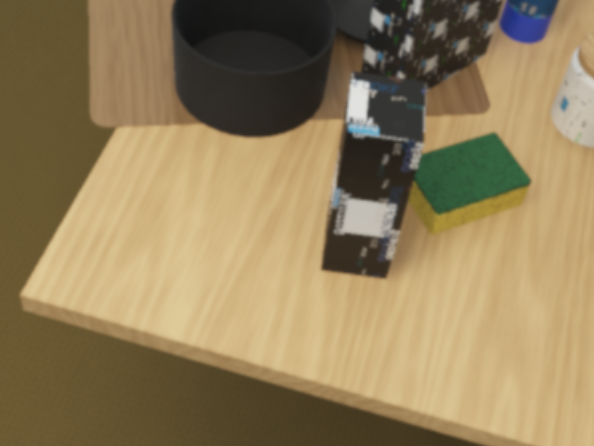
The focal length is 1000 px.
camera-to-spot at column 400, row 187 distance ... 85 cm
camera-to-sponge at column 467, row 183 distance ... 99 cm
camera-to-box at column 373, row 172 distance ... 84 cm
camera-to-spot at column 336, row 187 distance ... 86 cm
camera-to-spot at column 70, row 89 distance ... 227 cm
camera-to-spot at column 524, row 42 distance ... 119 cm
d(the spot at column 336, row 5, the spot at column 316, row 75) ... 19 cm
